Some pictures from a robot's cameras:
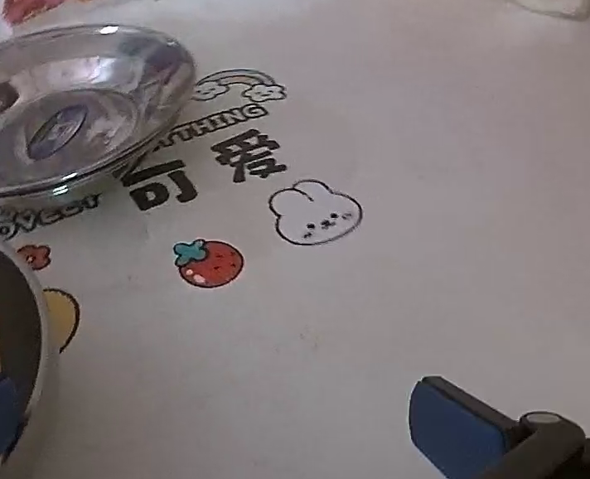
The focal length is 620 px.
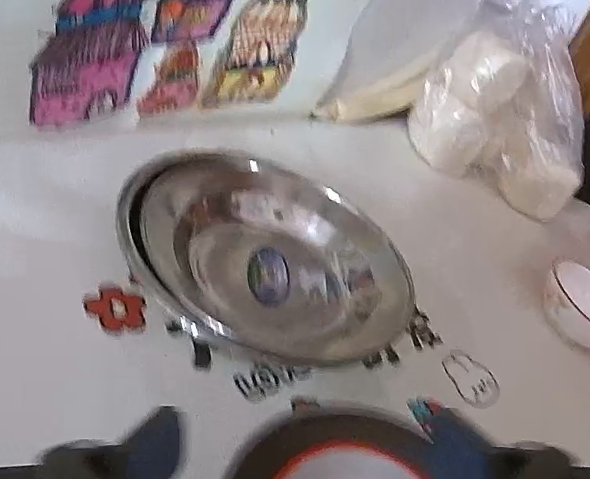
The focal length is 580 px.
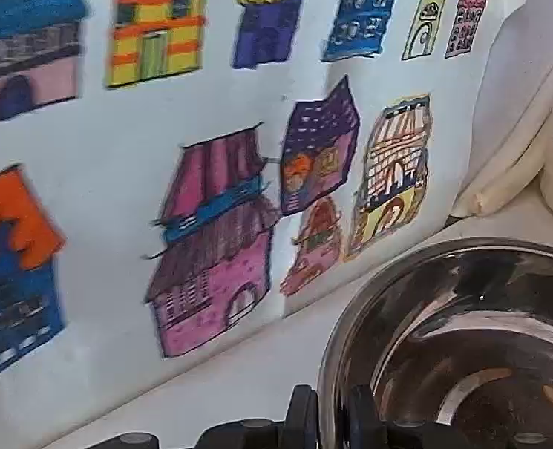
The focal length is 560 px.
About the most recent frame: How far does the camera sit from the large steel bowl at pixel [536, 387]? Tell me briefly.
I'd say 17.9 centimeters.

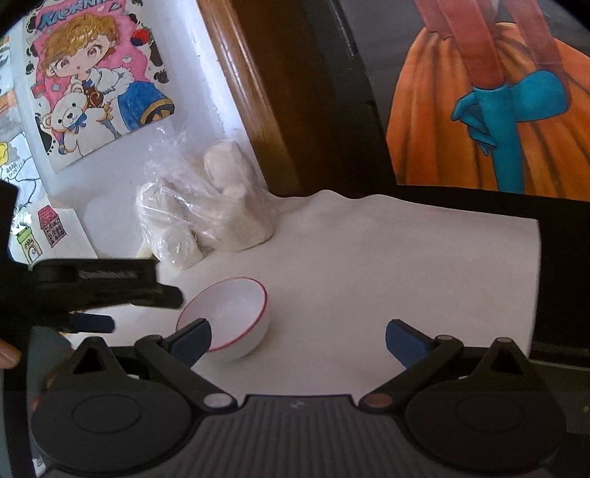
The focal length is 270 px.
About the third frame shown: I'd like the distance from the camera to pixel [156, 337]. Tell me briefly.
25.5 centimeters.

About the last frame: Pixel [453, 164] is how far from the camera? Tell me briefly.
Its depth is about 48.6 centimeters.

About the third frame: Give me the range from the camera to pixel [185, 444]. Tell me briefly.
I'd say 23.0 centimeters.

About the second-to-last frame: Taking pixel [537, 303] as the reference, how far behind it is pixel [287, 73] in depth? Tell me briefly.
Around 5.3 centimeters deeper.

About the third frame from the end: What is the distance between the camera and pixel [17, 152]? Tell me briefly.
Estimated at 32.2 centimeters.

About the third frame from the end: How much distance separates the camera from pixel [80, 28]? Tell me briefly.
31.8 centimeters or so.

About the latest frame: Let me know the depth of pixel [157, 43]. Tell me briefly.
Maybe 35.7 centimeters.

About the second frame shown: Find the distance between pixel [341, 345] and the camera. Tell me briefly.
About 28.8 centimeters.

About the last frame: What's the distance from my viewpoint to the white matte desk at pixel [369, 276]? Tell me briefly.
25.0 centimeters, roughly.

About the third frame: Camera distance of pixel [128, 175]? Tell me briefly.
The depth is 20.6 centimeters.

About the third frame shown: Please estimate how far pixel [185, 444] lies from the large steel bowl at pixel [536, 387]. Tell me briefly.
Approximately 14.9 centimeters.

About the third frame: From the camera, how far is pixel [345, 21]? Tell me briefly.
25.2 centimeters, roughly.

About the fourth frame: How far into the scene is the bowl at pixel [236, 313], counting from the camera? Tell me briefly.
Depth: 24.7 centimeters.

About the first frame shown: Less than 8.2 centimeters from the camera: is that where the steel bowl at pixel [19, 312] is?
No.

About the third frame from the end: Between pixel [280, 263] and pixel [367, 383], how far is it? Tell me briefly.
It comes to 8.7 centimeters.

